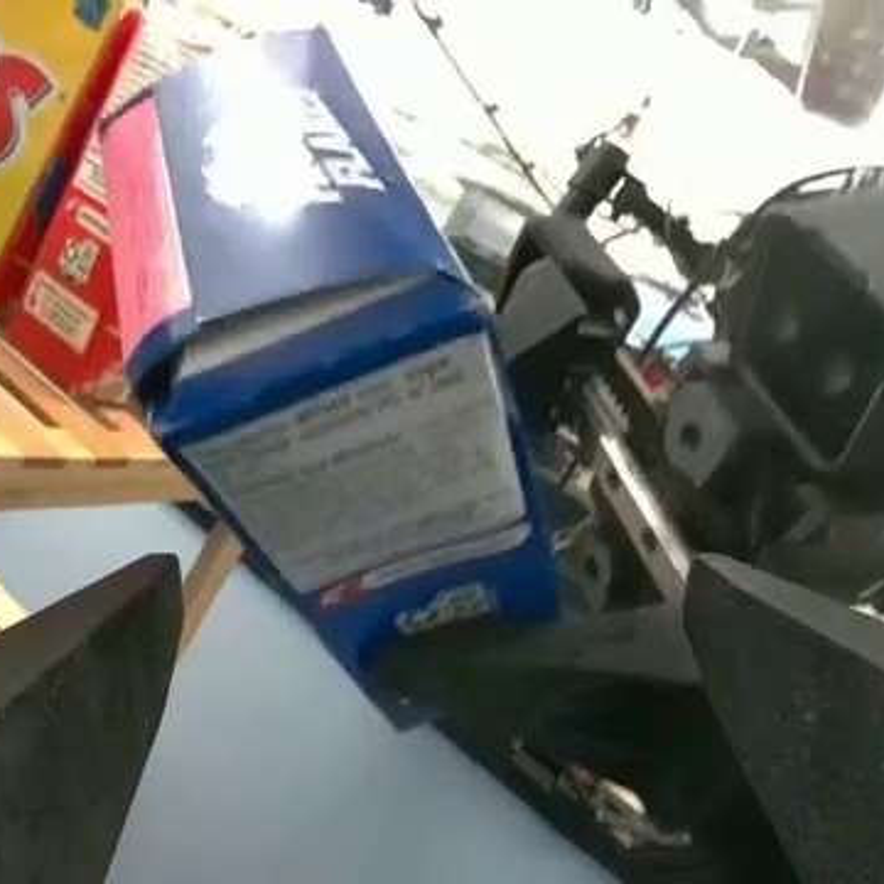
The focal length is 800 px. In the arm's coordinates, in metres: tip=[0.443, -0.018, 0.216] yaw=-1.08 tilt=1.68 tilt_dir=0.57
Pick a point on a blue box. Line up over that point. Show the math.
Blue box: at (313, 359)
Going straight down, the gripper lands at: (439, 588)
Error right in the image ≈ -0.030 m
Error up in the image ≈ -0.019 m, ignoring height (the point only appears above the landing spot because of the viewpoint)
Image right, in the arm's axes = (cos(yaw), sin(yaw)) = (cos(-1.08), sin(-1.08)) = (0.471, -0.882)
Image up, in the arm's axes = (-sin(yaw), cos(yaw)) = (0.882, 0.471)
Move = error right * image right + error up * image up = -0.030 * (0.471, -0.882) + (-0.019) * (0.882, 0.471) = (-0.031, 0.018) m
Target = tip + move = (0.443, -0.018) + (-0.031, 0.018) = (0.412, 0.000) m
Length of the move = sqrt((-0.031)^2 + 0.018^2) = 0.036 m
Lined up already (within 0.02 m)? 0.036 >= 0.02, so no
